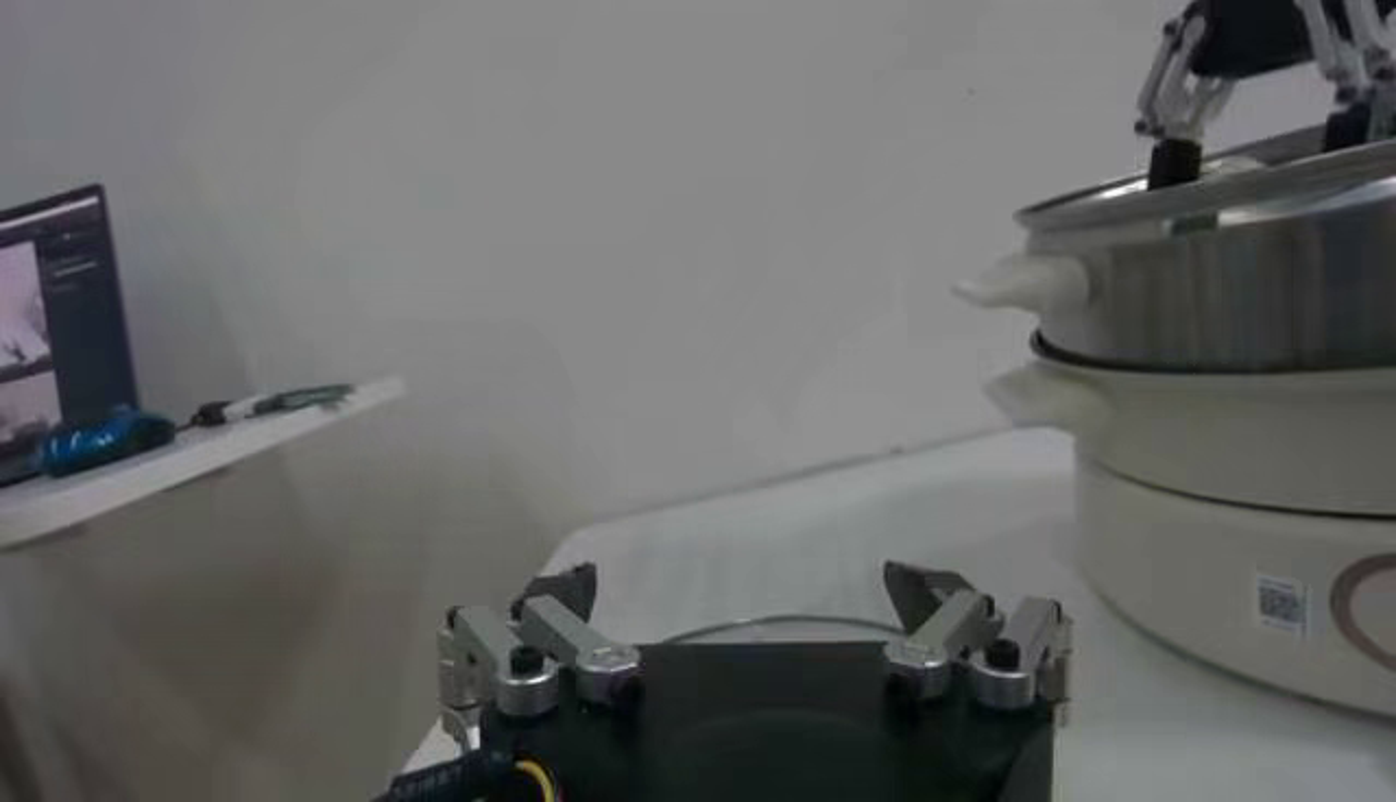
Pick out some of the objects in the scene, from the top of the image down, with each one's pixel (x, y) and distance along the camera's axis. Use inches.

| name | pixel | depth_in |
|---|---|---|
| stainless steel steamer pot | [1283, 253] | 9.7 |
| laptop | [64, 338] | 26.5 |
| white electric cooker | [1218, 351] | 10.7 |
| blue computer mouse | [68, 450] | 18.6 |
| round glass plate | [777, 628] | 17.9 |

